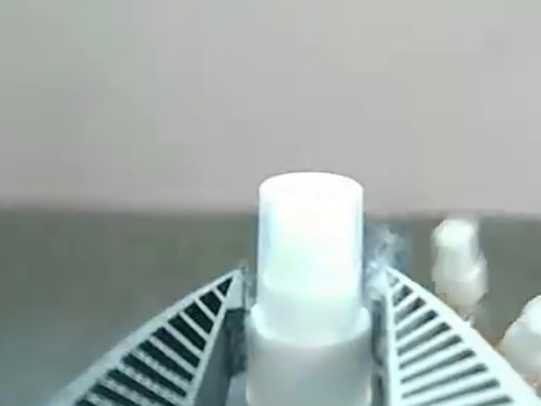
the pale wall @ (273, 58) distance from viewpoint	18.5 inches
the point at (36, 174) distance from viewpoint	21.2 inches
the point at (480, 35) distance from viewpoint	17.7 inches
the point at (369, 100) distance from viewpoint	19.1 inches
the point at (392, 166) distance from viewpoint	20.5 inches
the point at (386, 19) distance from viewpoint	17.6 inches
